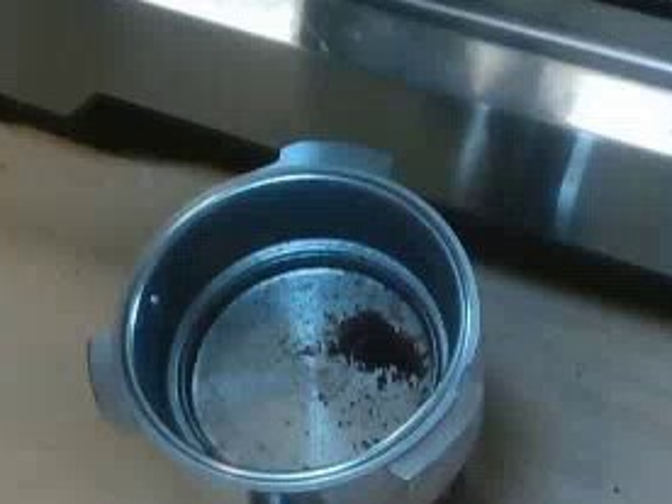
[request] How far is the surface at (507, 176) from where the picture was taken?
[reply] 0.287 m.
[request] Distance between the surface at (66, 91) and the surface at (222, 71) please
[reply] 0.044 m.
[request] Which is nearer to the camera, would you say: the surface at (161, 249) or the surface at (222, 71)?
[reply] The surface at (161, 249).
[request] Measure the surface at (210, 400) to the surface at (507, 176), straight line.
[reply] 0.076 m.
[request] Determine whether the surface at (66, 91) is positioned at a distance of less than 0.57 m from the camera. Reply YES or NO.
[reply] YES.
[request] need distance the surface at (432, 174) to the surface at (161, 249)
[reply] 0.071 m.
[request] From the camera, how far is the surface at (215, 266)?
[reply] 0.257 m.
